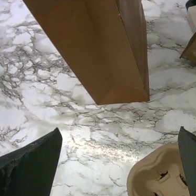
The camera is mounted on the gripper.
> Forward gap along the gripper's axis between gripper tips and the tall brown paper bag seen at (99, 38) in centimeters? Just the number.
16.9
> Forward gap along the gripper's axis between gripper tips and the pulp cup tray seen at (165, 191) in centimeters? Just the number.
1.9
> Must the end effector translate rightward to align with the pulp cup tray seen at (165, 191)? (Y/N)
Y
> left or right for the tall brown paper bag seen at (99, 38)
left
